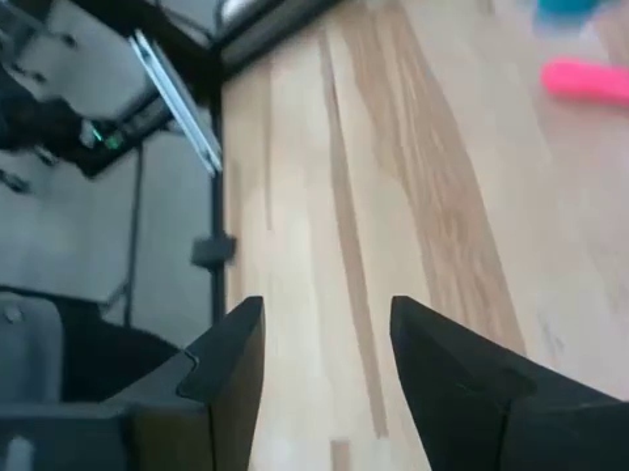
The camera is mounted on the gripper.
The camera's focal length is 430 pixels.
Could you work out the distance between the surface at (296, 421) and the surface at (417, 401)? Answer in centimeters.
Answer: 24.0
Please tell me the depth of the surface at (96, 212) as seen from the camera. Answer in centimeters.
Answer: 230.4
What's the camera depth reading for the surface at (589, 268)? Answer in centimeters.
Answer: 23.2
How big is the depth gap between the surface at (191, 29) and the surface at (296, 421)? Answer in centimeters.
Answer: 13.4
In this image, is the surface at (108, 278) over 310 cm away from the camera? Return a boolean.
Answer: False
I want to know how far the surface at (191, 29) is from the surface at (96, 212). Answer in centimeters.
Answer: 216.2
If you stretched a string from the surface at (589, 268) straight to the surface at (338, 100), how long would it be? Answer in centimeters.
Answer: 23.2
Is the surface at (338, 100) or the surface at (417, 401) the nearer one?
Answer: surface at (417, 401)
